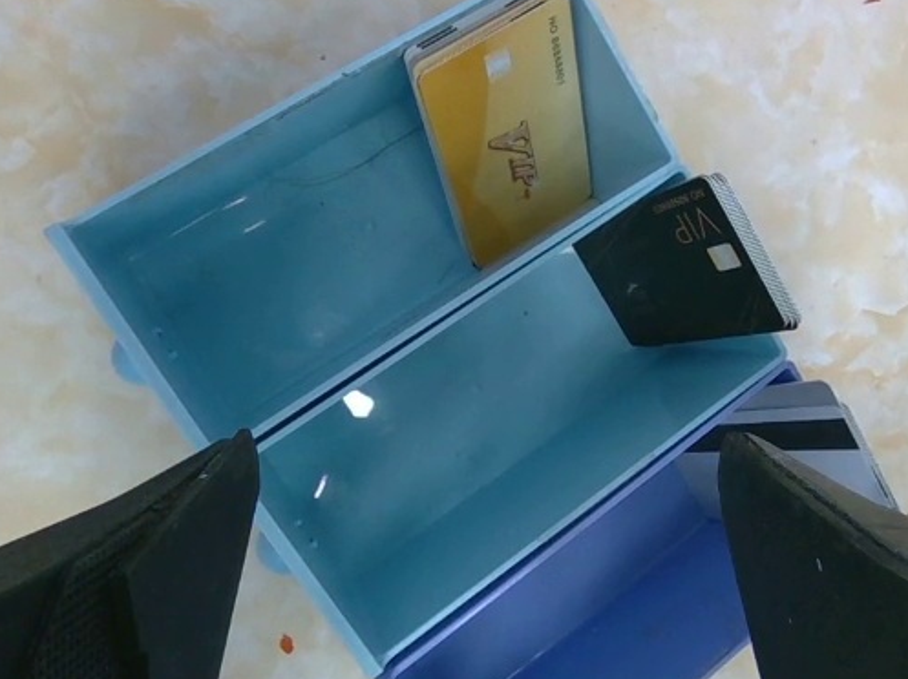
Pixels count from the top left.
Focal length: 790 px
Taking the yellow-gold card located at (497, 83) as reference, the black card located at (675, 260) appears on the right side in the photo.
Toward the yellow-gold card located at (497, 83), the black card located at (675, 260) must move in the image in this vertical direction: up.
